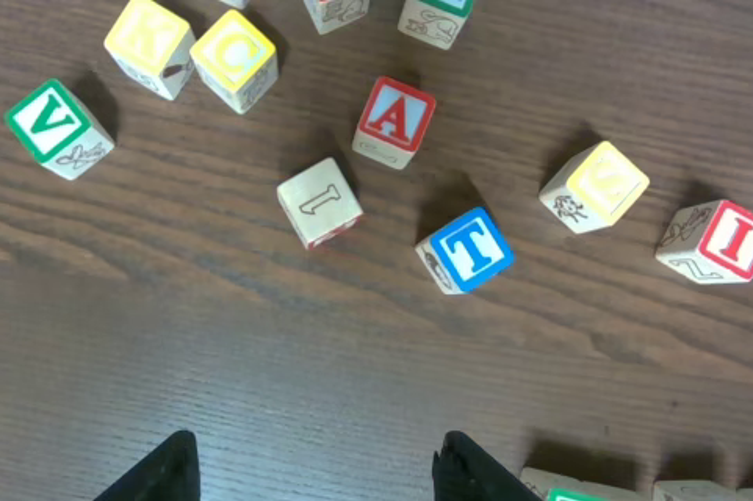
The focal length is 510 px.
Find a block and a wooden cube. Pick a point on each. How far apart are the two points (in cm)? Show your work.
Block: at (61, 133), depth ≈ 23.0 cm
Wooden cube: at (318, 201), depth ≈ 23.1 cm
Gap in the image plane ≈ 12.1 cm
Depth gap = 23.1 − 23.0 = 0.1 cm
Total distance = √(gap in the image plane² + depth gap²) = √(12.1² + 0.1²) = 12.1 cm
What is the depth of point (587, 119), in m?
0.267
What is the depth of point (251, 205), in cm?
26.1
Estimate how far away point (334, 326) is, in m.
0.259
